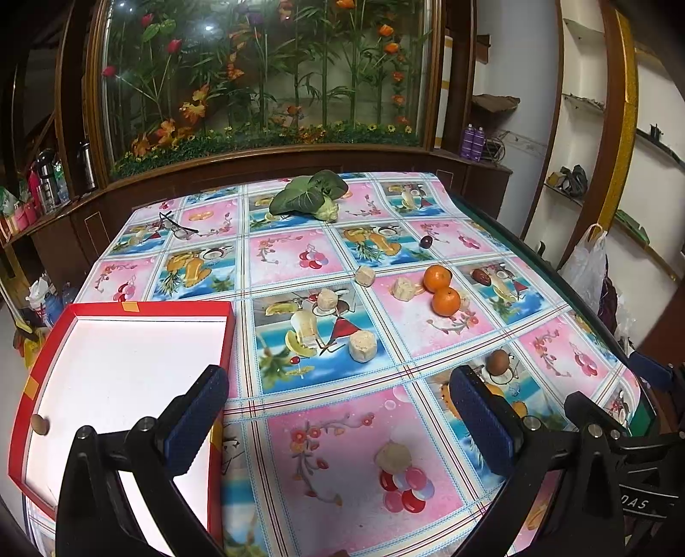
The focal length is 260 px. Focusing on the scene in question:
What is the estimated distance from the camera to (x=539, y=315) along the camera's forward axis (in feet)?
0.936

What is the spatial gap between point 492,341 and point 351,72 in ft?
4.402

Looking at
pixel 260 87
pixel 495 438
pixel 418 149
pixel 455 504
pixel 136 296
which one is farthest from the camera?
pixel 418 149

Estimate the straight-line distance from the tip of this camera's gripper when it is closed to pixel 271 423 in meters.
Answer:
0.101

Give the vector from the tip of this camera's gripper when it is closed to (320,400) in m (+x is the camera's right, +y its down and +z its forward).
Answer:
(-0.015, 0.055, 0.072)

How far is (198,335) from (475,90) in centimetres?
190.7

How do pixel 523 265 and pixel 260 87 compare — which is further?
pixel 260 87

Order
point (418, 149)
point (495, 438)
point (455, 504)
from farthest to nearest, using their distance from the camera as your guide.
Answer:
point (418, 149) > point (455, 504) > point (495, 438)

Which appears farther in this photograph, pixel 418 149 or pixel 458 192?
pixel 458 192

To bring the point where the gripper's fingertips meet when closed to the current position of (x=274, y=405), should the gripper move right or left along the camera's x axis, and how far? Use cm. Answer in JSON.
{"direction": "left", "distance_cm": 5.3}

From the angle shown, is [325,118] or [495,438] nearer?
[495,438]

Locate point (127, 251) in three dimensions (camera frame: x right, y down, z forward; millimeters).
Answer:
(-373, -69, 353)

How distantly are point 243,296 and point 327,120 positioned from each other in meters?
1.167

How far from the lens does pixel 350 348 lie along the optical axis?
0.749ft

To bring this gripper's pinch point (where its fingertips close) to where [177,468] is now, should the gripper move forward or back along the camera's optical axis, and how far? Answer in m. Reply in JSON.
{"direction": "back", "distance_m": 0.075}

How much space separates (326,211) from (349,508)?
0.405 meters

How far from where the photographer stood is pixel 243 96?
90.6 cm

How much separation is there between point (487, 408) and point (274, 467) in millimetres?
155

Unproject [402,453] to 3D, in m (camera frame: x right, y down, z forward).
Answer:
(0.047, 0.122, 0.167)

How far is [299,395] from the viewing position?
204 millimetres

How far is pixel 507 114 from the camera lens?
1133mm

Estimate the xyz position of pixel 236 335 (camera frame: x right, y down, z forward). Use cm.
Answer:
(-10.3, 4.5, 24.9)

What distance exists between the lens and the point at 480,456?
0.516 ft

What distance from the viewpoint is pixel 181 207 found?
45.9cm

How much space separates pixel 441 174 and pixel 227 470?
1.523 meters

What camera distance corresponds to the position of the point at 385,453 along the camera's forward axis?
167 mm

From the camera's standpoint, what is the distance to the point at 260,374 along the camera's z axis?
216mm
